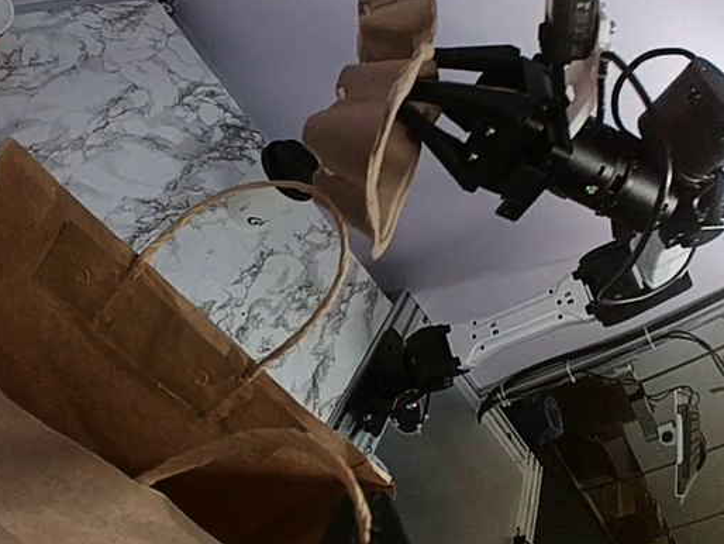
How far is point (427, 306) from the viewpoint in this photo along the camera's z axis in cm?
89.9

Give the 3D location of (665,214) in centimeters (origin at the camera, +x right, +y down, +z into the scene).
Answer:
(20.6, -3.8, 27.6)

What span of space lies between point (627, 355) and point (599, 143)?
2.149ft

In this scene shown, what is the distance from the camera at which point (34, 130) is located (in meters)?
0.44

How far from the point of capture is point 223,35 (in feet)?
2.52

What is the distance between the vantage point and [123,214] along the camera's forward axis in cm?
50.1

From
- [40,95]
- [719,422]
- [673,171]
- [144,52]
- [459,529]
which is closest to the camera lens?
[673,171]

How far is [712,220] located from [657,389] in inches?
24.89

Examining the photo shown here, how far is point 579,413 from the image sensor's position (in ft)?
8.93

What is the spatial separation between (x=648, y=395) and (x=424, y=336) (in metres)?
0.50

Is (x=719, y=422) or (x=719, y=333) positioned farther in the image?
(x=719, y=422)

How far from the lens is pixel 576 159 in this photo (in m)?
0.25

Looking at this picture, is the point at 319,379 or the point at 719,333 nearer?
the point at 319,379

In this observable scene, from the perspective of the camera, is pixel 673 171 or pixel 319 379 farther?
pixel 319 379

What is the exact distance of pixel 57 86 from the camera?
0.48m

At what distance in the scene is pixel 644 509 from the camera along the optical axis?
2915mm

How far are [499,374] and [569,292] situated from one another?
383mm

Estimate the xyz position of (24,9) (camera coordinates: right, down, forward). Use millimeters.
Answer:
(-470, -362, 475)

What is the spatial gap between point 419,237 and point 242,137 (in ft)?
1.14

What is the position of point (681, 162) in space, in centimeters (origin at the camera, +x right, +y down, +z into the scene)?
(19.0, -6.4, 23.5)

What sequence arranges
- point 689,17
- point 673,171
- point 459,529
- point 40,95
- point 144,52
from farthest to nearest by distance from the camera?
point 459,529 > point 144,52 > point 689,17 > point 40,95 > point 673,171

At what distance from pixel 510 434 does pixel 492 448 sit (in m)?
0.10

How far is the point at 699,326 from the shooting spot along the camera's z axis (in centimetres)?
68.5
